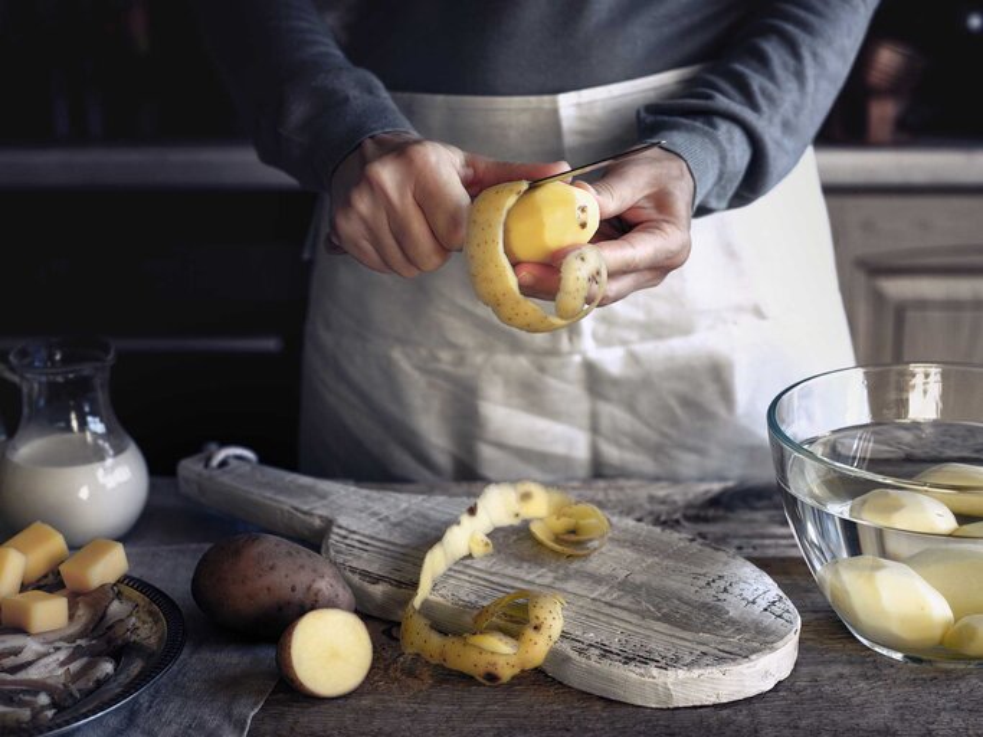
how far away is the cheese cube at <94, 566> from the camera in this shot
Give it in mm. Roughly is fine.
Answer:
1084 millimeters
how far away is the peeled potato in water at <887, 602> from the camera in this shot
Give it in mm. Roughly is fine.
Answer:
1028 millimeters
Where along the depth axis is the potato peel on board at <503, 611>, counting from the camera (mm)? Roughly is fine.
Answer:
1079 millimeters
Which one is deeper in the image, point <625, 406> or the whole potato at <265, 585>?
Answer:
point <625, 406>
What distance is point <258, 634> from the camera at (mm)? Roughly is fine.
Answer:
1074 millimeters
From this vantage point, how far off is point <739, 272> (mm)? Roughly is fine.
Answer:
1404 millimeters
What is the distance between the camera and point <465, 23> (mm)? Roughly is fine.
Answer:
1355 millimeters
